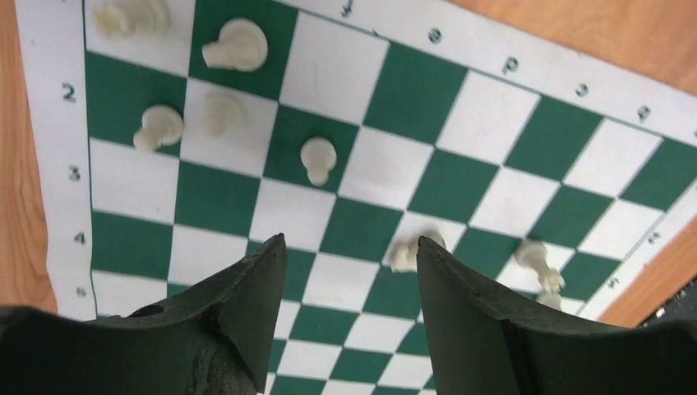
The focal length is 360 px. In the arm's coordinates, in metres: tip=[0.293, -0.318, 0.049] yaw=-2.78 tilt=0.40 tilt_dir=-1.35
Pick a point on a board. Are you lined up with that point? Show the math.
Board: at (509, 143)
Where the gripper would land: (347, 203)
Gap right in the picture ≈ 0.078 m
Gap up in the picture ≈ 0.031 m
Picture right, in the arm's axes = (cos(yaw), sin(yaw)) = (cos(-2.78), sin(-2.78)) = (-0.935, -0.354)
Picture up, in the arm's axes = (-sin(yaw), cos(yaw)) = (0.354, -0.935)
Move = gap right × picture right + gap up × picture up = 0.078 × (-0.935, -0.354) + 0.031 × (0.354, -0.935) = (-0.062, -0.057) m
Target = tip + move = (0.293, -0.318) + (-0.062, -0.057) = (0.231, -0.375) m
Distance to move = √((-0.062)² + (-0.057)²) = 0.084 m
Lined up (within 0.02 m)? 0.084 ≥ 0.02, so no
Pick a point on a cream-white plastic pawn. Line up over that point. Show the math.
Cream-white plastic pawn: at (238, 53)
Where the gripper would land: (347, 203)
Gap right in the picture ≈ -0.038 m
Gap up in the picture ≈ 0.073 m
Picture right, in the arm's axes = (cos(yaw), sin(yaw)) = (cos(-2.78), sin(-2.78)) = (-0.935, -0.354)
Picture up, in the arm's axes = (-sin(yaw), cos(yaw)) = (0.354, -0.935)
Move = gap right × picture right + gap up × picture up = -0.038 × (-0.935, -0.354) + 0.073 × (0.354, -0.935) = (0.061, -0.055) m
Target = tip + move = (0.293, -0.318) + (0.061, -0.055) = (0.354, -0.373) m
Distance to move = √(0.061² + (-0.055)²) = 0.082 m
Lined up before moving (within 0.02 m)? 0.082 ≥ 0.02, so no
